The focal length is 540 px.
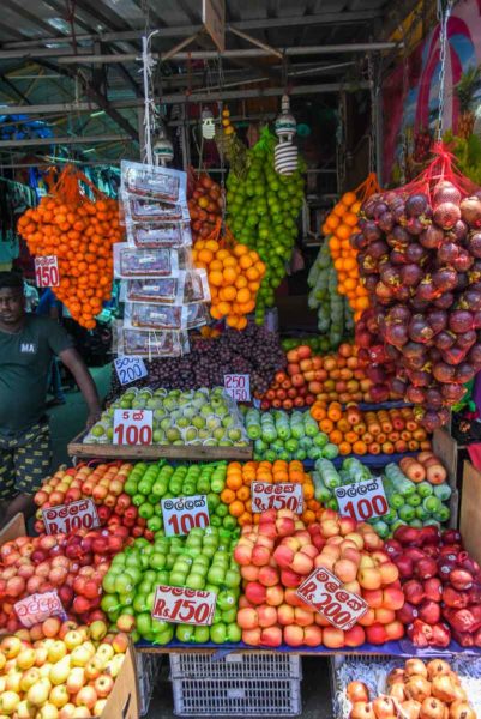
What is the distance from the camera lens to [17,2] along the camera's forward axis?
121 inches

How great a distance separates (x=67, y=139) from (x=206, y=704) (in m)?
4.24

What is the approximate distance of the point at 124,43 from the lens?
13.1 feet

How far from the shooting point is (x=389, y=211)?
1917mm

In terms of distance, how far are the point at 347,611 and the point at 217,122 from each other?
3.99 m

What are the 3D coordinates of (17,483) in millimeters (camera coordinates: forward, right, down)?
(4008, -1643, 914)

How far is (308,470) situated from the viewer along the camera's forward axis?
3.63 metres

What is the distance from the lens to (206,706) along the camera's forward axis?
271 cm

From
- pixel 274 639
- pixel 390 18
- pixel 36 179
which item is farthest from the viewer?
pixel 36 179

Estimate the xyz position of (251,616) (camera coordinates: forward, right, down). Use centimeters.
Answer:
(237, 5, 112)

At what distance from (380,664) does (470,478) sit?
1032 millimetres

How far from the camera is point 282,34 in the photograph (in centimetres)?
406

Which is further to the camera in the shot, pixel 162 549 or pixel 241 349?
pixel 241 349

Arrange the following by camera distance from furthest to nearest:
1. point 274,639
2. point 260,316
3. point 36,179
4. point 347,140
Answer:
point 36,179 → point 347,140 → point 260,316 → point 274,639

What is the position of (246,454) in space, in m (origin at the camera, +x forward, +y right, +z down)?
(3.36, 0.04, 0.59)

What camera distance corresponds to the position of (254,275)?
3.32 meters

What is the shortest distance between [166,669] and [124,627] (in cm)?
89

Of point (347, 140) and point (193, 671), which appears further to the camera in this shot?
point (347, 140)

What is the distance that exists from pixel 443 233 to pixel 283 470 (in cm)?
181

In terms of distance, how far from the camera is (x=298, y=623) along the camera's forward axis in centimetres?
239

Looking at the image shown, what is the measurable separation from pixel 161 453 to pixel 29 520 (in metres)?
1.74

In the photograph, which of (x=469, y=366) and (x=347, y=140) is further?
(x=347, y=140)

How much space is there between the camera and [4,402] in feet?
12.8
